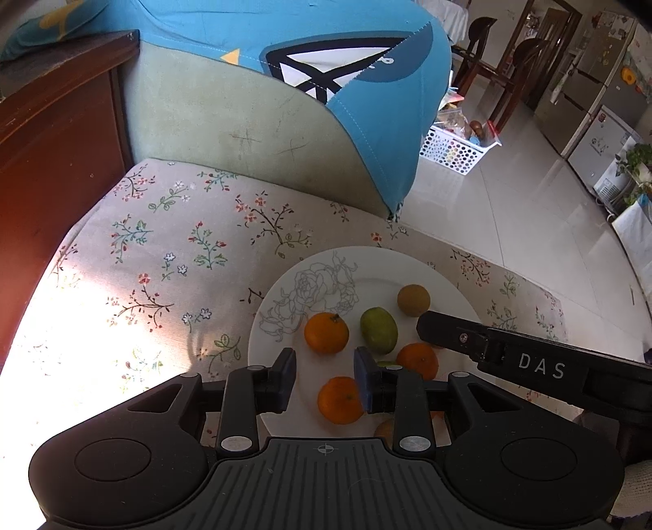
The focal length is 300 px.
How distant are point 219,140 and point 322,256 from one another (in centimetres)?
16.3

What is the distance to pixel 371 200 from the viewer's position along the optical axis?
0.304m

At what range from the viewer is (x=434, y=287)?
0.271m

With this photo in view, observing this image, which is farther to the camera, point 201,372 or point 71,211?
point 71,211

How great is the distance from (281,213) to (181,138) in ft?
0.472

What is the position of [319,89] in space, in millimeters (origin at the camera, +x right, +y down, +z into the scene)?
(-7, -159, 216)

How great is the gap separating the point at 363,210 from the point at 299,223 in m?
0.075

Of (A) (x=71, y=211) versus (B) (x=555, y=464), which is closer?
(B) (x=555, y=464)

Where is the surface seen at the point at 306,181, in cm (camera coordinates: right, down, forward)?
(-2.1, -10.2, 29.9)

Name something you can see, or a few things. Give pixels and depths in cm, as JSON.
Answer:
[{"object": "white plate", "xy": [440, 281], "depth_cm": 27.3}]

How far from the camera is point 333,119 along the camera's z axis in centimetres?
23.7

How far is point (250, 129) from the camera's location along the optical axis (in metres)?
0.260

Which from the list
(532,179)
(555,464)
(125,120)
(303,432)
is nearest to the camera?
(555,464)

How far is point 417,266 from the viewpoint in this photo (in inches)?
10.90

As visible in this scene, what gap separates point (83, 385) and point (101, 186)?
0.211 metres

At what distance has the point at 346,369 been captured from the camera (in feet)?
0.723

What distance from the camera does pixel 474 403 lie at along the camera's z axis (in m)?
0.074

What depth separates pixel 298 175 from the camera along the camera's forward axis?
11.63 inches
